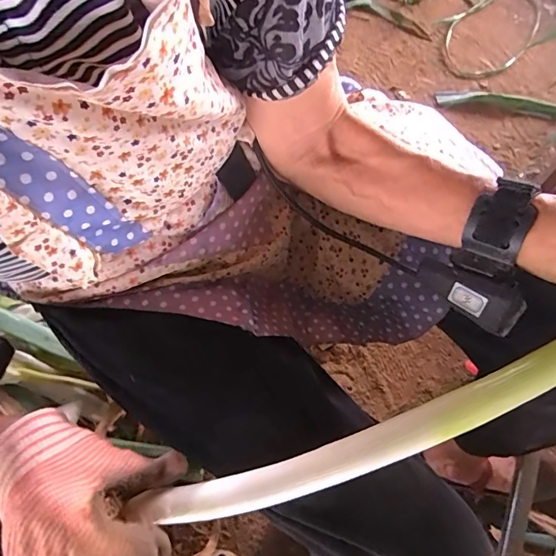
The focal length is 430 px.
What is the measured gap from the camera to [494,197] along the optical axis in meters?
0.269

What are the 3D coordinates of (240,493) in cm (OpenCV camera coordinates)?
(-2.3, 13.6, 26.9)

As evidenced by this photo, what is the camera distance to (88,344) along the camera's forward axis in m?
0.339

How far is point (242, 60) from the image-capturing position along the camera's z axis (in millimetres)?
252

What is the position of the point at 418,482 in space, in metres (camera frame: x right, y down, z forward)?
(0.091, 0.132, 0.274)

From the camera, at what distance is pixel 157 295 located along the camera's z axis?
1.084 feet

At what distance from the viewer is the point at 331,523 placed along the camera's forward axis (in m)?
0.260

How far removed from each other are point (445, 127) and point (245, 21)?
25.1 cm

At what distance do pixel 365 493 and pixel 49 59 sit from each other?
0.928 feet

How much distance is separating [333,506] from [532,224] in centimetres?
21.2

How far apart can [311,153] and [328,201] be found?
4.0 centimetres

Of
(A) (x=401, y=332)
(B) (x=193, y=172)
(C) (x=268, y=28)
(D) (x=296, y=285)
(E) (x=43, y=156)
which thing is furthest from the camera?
(D) (x=296, y=285)

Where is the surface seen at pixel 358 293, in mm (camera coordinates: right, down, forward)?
(75, 14, 394)

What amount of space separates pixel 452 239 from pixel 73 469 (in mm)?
285

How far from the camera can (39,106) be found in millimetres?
178

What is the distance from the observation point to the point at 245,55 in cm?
25.1

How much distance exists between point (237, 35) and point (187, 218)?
0.427 ft

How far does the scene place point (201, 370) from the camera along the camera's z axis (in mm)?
315

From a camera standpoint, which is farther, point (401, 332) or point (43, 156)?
point (401, 332)

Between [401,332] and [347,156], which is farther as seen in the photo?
[401,332]

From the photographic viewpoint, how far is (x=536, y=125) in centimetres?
91.1

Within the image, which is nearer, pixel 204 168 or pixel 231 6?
pixel 231 6

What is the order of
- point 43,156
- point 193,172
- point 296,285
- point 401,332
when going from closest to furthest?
point 43,156
point 193,172
point 401,332
point 296,285
